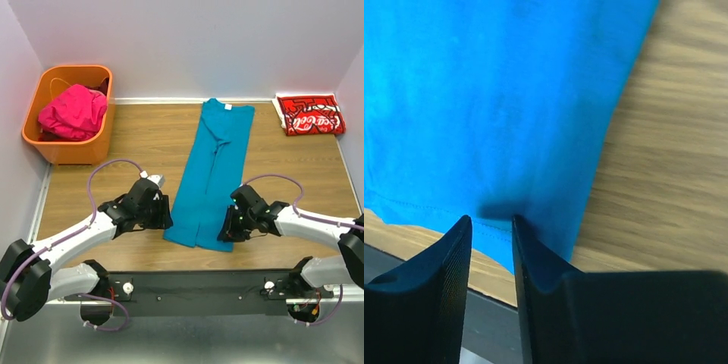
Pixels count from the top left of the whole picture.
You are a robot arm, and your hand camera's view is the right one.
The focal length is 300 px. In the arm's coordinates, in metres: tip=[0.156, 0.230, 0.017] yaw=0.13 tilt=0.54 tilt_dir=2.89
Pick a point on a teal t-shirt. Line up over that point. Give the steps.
Teal t-shirt: pixel (485, 91)
Going straight down, the gripper lands at: (494, 217)
Error right in the picture ≈ -0.001 m
Error up in the picture ≈ 0.066 m
Picture right, in the arm's axes = (cos(yaw), sin(yaw)) = (cos(0.13), sin(0.13)) = (0.992, 0.130)
Picture up, in the arm's axes = (-sin(yaw), cos(yaw)) = (-0.130, 0.992)
Move = error right · picture right + error up · picture up = -0.001 · (0.992, 0.130) + 0.066 · (-0.130, 0.992) = (-0.010, 0.065) m
Goal = tip + move = (0.156, 0.230) + (-0.010, 0.065) = (0.146, 0.295) m
Length of the move = √((-0.010)² + 0.065²) = 0.066 m
Already lined up (within 0.02 m)? 0.066 ≥ 0.02, so no
